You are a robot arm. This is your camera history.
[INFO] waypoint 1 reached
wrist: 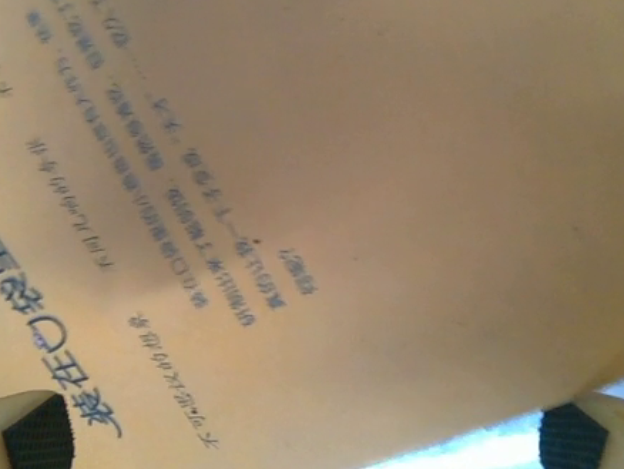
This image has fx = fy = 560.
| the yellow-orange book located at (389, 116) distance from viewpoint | 9 centimetres |
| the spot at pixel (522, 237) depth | 9 centimetres |
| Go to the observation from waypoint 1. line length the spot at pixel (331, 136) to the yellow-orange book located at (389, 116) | 1 centimetre |
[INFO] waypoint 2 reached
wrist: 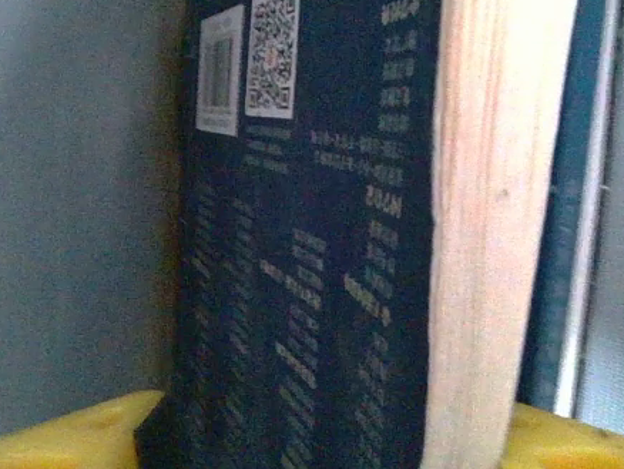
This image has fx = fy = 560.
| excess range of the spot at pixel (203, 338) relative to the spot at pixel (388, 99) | 8 centimetres |
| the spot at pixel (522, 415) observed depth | 8 centimetres |
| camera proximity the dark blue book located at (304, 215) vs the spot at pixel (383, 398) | The spot at pixel (383, 398) |
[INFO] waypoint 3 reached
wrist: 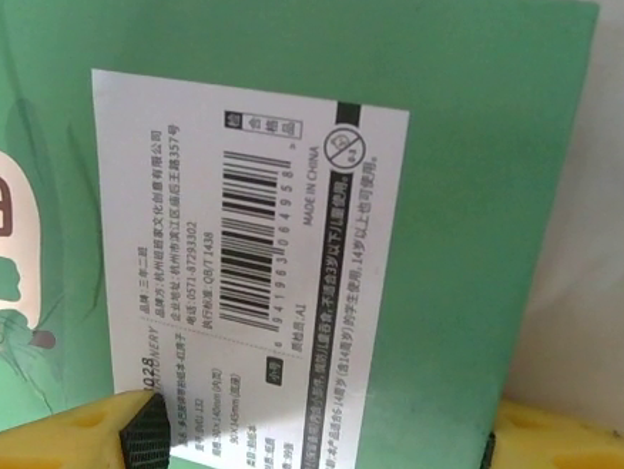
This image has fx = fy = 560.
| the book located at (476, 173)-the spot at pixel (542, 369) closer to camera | The book located at (476, 173) |
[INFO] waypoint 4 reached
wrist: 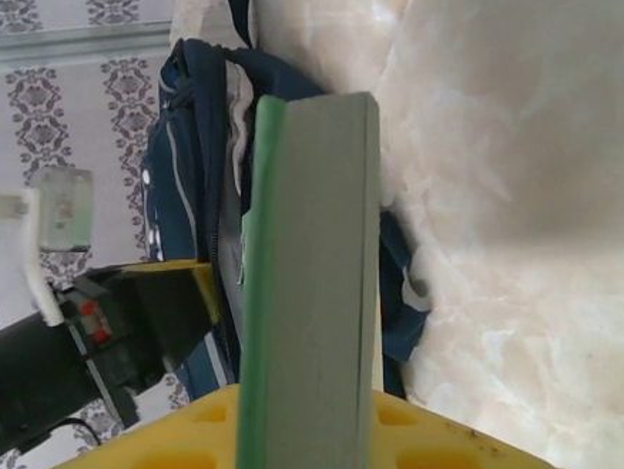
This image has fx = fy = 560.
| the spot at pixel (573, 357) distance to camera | 18 centimetres |
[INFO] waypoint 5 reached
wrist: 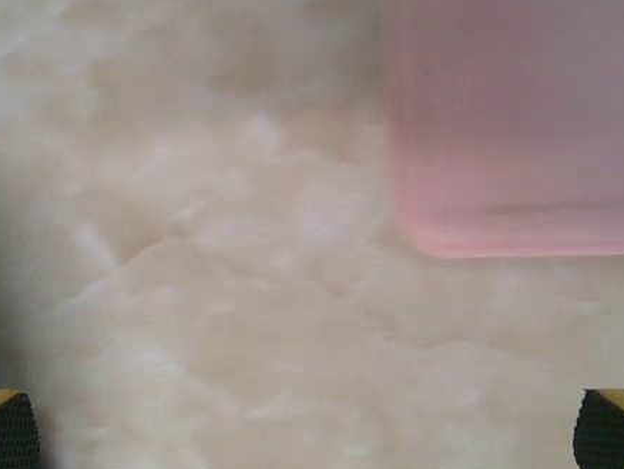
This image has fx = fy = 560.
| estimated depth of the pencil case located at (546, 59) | 19 centimetres |
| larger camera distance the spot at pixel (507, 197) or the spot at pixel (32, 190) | The spot at pixel (32, 190) |
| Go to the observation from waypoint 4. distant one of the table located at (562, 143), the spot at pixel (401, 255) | The spot at pixel (401, 255) |
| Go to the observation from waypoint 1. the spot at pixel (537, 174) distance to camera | 8 centimetres |
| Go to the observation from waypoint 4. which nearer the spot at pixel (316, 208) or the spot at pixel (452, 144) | The spot at pixel (316, 208) |
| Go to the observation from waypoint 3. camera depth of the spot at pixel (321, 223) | 7 centimetres |
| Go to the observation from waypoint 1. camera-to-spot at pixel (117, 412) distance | 12 centimetres |
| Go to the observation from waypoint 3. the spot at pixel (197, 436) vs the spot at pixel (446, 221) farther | The spot at pixel (197, 436) |
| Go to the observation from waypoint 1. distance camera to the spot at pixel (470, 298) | 9 centimetres |
